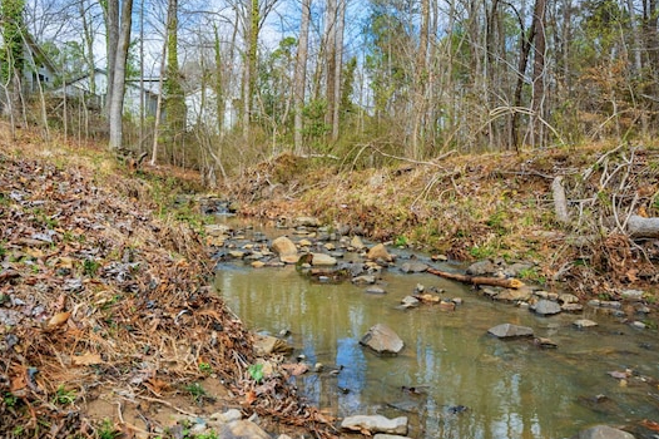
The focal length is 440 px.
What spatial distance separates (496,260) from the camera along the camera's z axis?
275 inches

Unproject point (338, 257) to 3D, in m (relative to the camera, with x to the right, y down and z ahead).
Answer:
(0.16, 0.66, 7.49)

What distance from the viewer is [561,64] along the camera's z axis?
57.8 ft

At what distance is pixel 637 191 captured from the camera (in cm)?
657

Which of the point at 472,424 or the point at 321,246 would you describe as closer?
the point at 472,424

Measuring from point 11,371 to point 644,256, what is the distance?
6716mm

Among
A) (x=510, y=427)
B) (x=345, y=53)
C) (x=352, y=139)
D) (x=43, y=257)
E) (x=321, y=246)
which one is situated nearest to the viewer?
(x=510, y=427)

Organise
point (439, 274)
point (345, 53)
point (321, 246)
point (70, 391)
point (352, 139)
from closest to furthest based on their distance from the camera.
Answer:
point (70, 391) < point (439, 274) < point (321, 246) < point (352, 139) < point (345, 53)

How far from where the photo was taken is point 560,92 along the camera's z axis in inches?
466

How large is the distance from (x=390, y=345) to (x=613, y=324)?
2.50m

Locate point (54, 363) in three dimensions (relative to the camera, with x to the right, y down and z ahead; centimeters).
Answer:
(-146, 76, 227)

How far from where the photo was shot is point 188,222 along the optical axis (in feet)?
22.2

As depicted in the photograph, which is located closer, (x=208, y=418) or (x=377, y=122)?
(x=208, y=418)

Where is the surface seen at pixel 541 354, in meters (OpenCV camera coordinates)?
(1.86, 1.18, 3.86)

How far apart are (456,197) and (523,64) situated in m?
5.66

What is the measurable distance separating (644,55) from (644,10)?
637 cm

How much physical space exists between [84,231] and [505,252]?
6031mm

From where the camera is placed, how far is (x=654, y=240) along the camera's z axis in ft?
19.1

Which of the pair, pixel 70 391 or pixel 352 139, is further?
pixel 352 139

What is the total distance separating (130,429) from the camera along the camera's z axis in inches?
77.8

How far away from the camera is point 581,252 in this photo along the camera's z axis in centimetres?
597

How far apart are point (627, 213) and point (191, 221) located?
6.35 m

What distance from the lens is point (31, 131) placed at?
1478 cm
